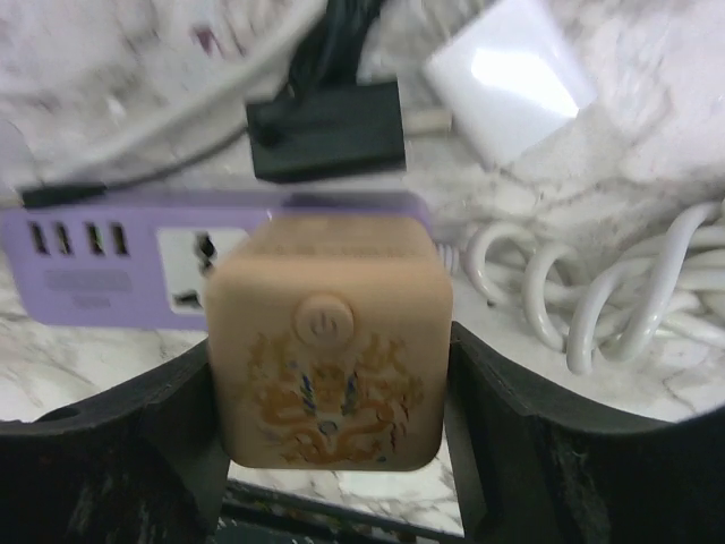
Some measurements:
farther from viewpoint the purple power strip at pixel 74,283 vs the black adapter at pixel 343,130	The purple power strip
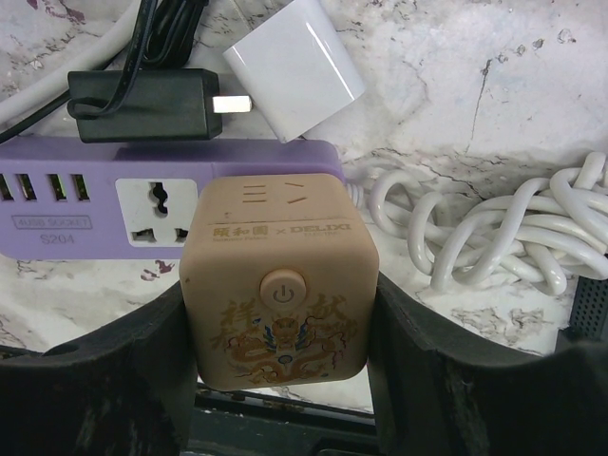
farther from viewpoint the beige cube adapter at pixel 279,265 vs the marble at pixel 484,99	The marble
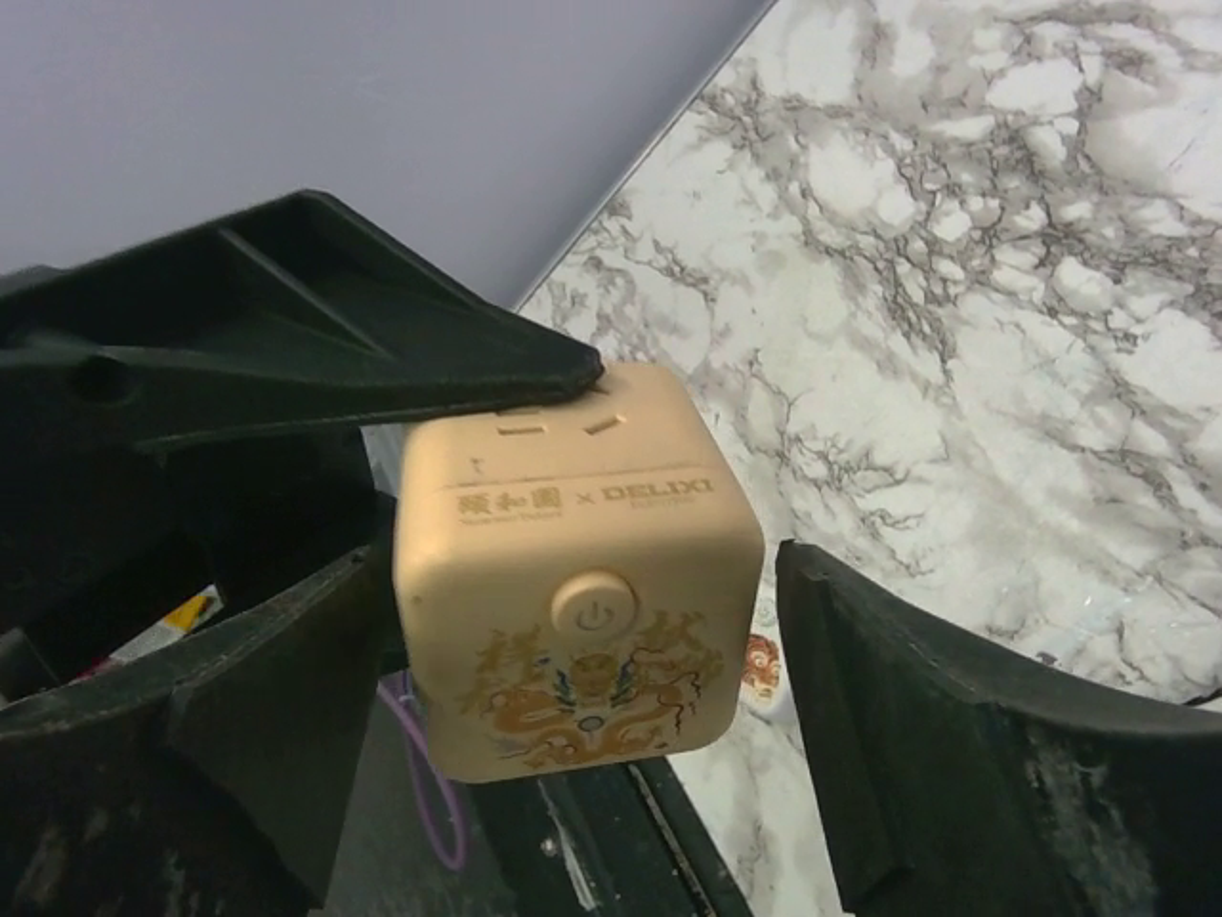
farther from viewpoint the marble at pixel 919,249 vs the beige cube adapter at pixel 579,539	The marble
